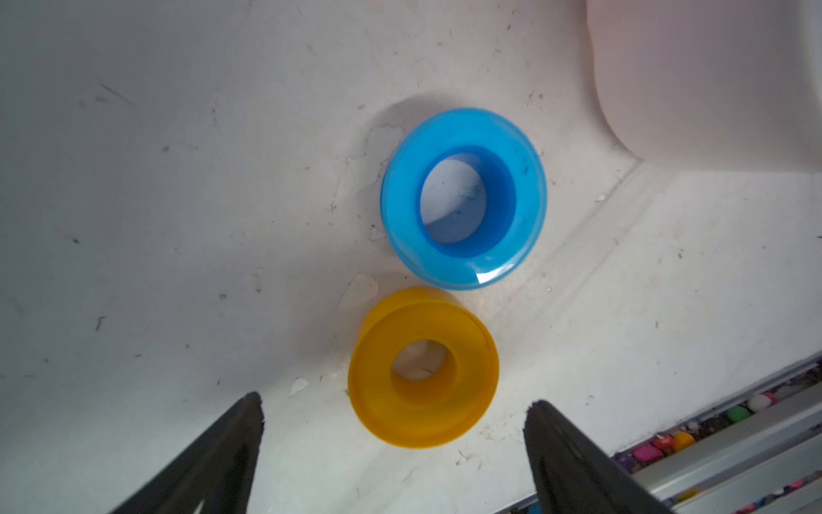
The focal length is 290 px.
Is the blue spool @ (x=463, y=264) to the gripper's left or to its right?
right
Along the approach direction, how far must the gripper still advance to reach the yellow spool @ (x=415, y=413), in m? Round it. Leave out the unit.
0.01
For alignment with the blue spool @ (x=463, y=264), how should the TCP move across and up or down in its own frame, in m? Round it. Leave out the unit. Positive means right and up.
(0.02, 0.04)
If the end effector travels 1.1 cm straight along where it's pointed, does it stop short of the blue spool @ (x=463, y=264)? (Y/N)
Y.
